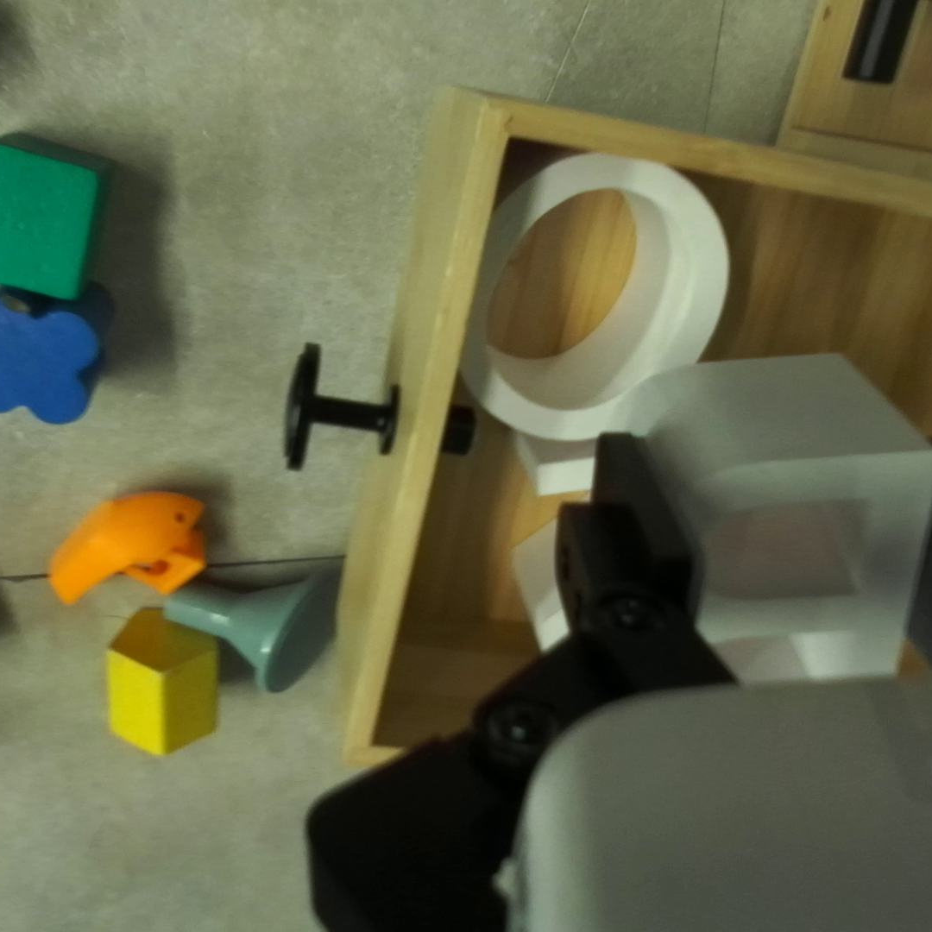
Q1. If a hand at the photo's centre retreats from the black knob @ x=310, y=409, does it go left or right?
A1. right

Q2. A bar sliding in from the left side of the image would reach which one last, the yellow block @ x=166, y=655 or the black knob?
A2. the black knob

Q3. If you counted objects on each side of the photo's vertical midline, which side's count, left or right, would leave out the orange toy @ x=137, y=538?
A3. right

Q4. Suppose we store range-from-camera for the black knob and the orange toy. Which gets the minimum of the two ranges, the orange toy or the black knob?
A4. the black knob

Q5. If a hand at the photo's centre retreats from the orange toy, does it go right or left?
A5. right

